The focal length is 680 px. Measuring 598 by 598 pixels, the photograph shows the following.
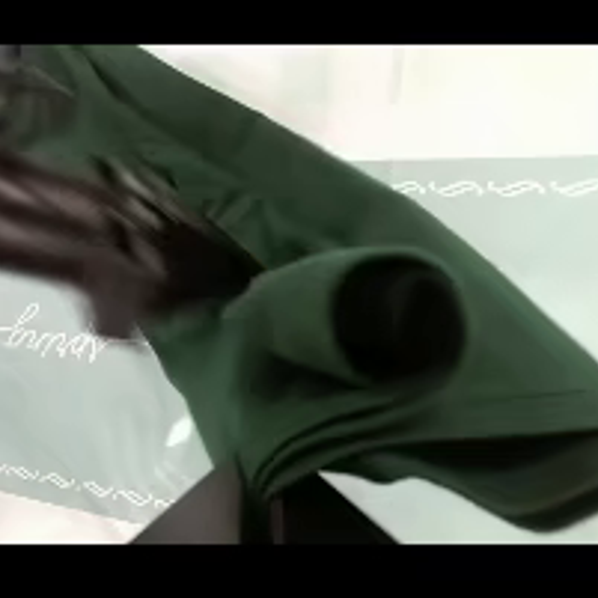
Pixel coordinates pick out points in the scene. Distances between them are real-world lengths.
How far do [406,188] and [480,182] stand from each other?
4.5cm

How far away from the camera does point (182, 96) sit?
492 mm

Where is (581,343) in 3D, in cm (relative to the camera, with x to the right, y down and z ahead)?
(16.2, 2.6, 40.4)

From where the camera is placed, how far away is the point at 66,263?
531 millimetres

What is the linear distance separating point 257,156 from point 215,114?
0.05m

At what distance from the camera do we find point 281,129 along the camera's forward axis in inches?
18.30

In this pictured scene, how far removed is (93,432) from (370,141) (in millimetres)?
295

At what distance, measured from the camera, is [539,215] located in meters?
0.42

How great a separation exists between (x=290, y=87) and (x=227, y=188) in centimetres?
8.3

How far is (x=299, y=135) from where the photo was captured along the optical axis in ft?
1.51

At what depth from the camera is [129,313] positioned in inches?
19.98

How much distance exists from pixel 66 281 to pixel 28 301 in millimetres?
41

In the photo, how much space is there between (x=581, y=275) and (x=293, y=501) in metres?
0.31

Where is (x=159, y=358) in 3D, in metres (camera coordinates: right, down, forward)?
(-0.102, 0.044, 0.493)

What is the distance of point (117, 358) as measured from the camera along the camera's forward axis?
1.673 feet

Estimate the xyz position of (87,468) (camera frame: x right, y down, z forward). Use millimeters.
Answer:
(-162, 131, 510)

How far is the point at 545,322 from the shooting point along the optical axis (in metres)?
0.41

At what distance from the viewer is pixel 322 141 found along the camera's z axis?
1.533 ft
